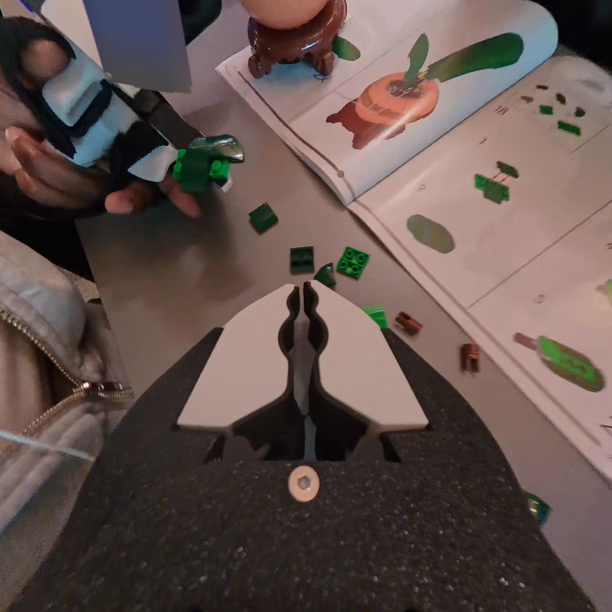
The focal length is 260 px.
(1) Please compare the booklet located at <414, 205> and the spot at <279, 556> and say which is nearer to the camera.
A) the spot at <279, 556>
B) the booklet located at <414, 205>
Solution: A)
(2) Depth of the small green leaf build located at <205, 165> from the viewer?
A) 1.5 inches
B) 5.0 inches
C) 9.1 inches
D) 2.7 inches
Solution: B)
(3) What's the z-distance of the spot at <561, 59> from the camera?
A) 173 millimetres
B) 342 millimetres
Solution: A)
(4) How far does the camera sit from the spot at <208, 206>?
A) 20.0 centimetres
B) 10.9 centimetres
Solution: A)
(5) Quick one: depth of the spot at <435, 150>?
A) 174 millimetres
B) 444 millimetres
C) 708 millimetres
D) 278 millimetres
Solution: A)
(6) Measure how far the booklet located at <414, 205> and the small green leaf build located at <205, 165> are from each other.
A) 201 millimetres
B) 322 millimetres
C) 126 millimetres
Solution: C)
